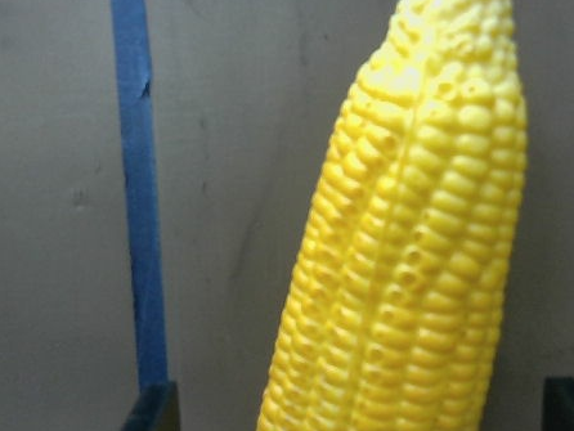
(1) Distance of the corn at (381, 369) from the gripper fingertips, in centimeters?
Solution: The corn at (381, 369) sits 4.9 centimeters from the gripper's fingertips.
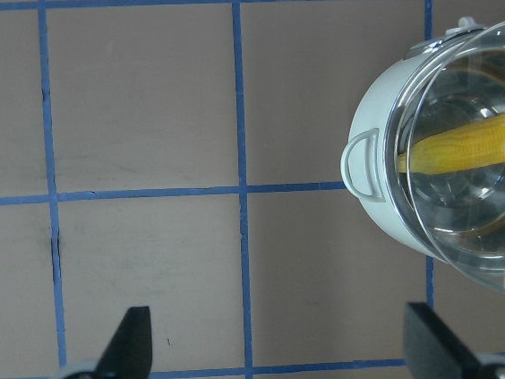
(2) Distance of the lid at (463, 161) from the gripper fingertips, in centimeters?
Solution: The lid at (463, 161) sits 35.9 centimeters from the gripper's fingertips.
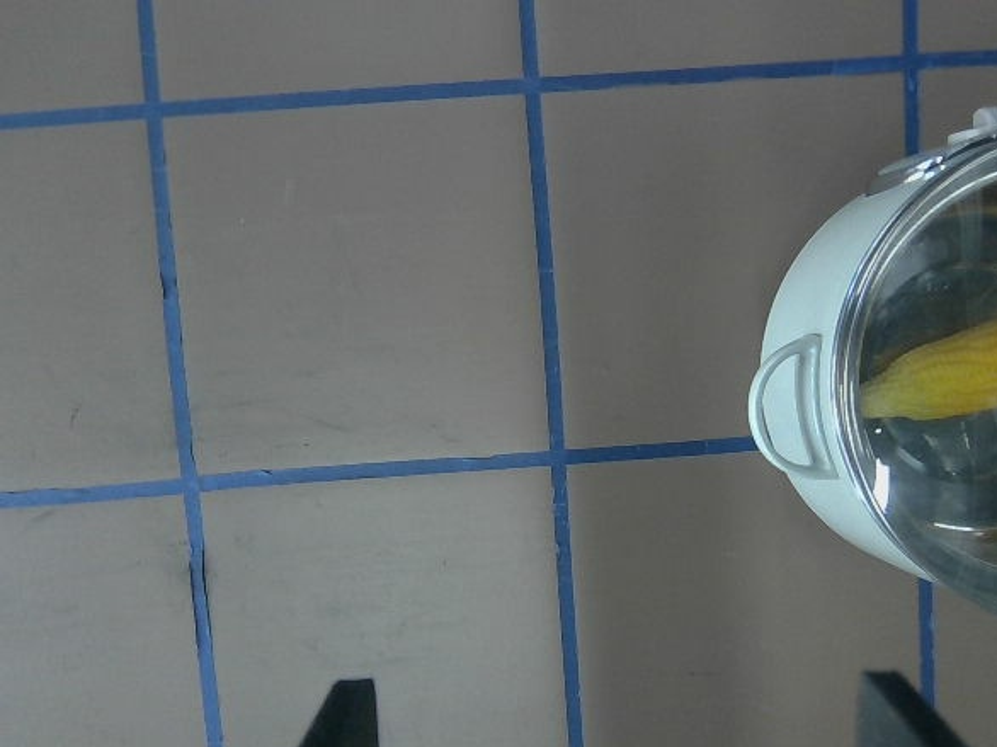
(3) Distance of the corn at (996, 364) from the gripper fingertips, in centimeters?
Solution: The corn at (996, 364) sits 35.3 centimeters from the gripper's fingertips.
